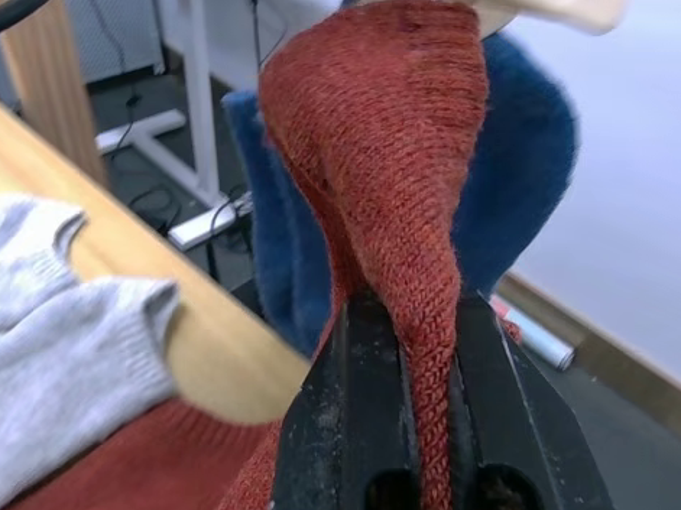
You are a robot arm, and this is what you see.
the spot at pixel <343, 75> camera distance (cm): 9.5
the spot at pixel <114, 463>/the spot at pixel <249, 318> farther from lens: spot at pixel <249, 318>
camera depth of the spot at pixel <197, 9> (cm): 106.1
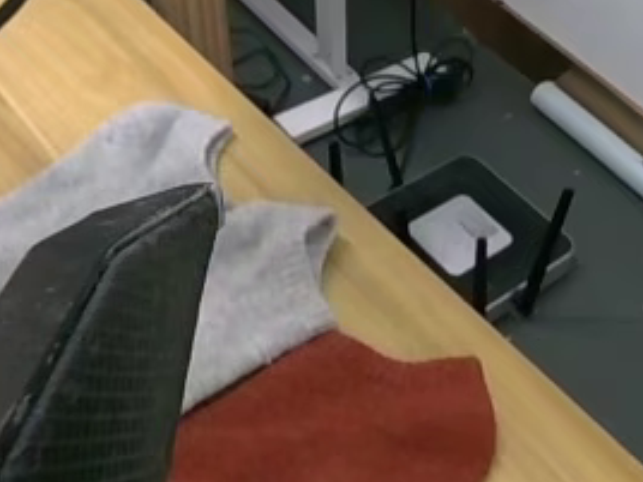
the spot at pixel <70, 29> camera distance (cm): 59.4
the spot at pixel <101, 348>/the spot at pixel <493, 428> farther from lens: spot at pixel <493, 428>
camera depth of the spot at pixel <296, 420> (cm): 39.9
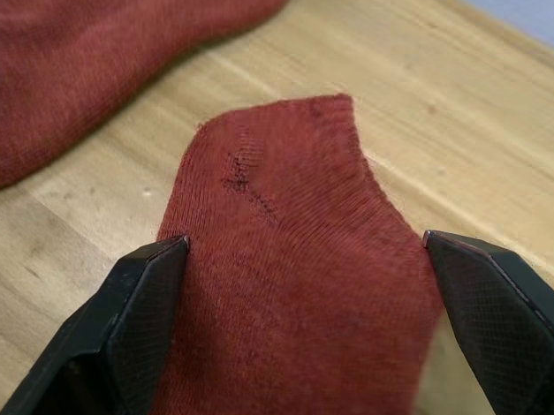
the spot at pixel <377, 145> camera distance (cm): 14.0
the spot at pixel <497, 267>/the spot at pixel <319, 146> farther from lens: spot at pixel <319, 146>
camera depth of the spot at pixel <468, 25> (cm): 18.1
